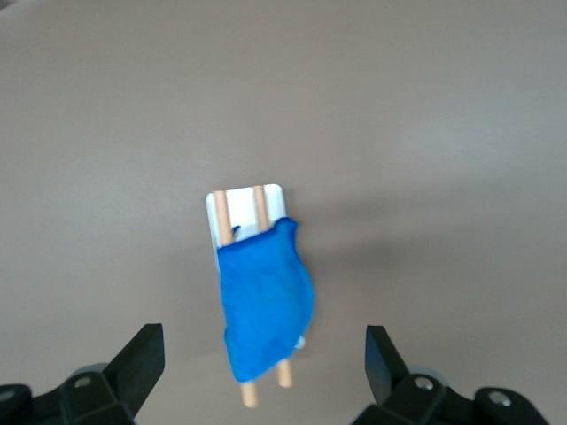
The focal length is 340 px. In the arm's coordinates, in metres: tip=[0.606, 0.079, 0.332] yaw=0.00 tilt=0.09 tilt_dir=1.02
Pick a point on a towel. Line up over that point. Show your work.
Towel: at (267, 288)
Spot straight below the gripper: (267, 271)
Offset right in the image ≈ -0.002 m
Offset up in the image ≈ -0.018 m
Image right, in the arm's axes = (cos(yaw), sin(yaw)) = (cos(0.00), sin(0.00)) = (1.000, 0.000)
Image up, in the arm's axes = (-sin(yaw), cos(yaw)) = (0.000, 1.000)
Move = offset right × image right + offset up × image up = -0.002 × (1.000, 0.000) + (-0.018) × (0.000, 1.000) = (-0.002, -0.018) m
Goal = tip + move = (0.606, 0.079) + (-0.002, -0.018) = (0.604, 0.061) m
Distance to move = √((-0.002)² + (-0.018)²) = 0.018 m
Lined up before the move (within 0.02 m)? 0.018 < 0.02, so yes
